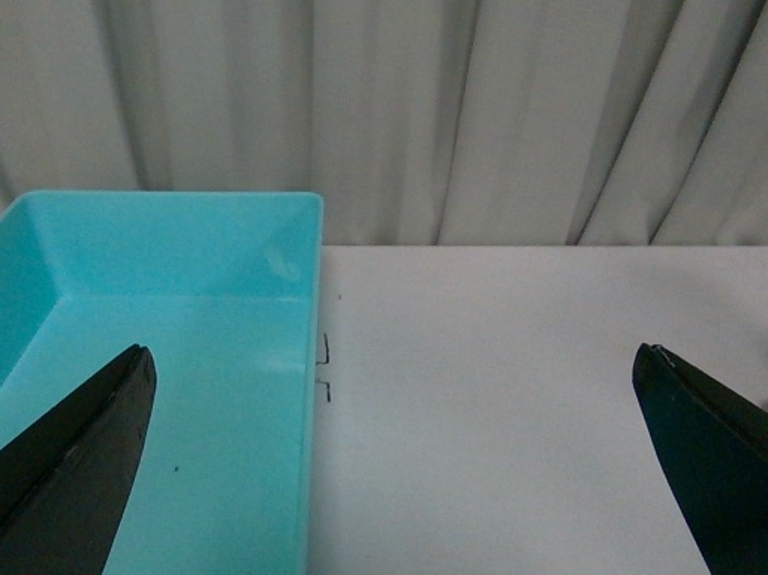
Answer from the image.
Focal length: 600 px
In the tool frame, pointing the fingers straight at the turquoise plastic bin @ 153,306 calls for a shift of 160 mm to the left and 244 mm down.
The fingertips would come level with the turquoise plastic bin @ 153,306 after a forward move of 328 mm.
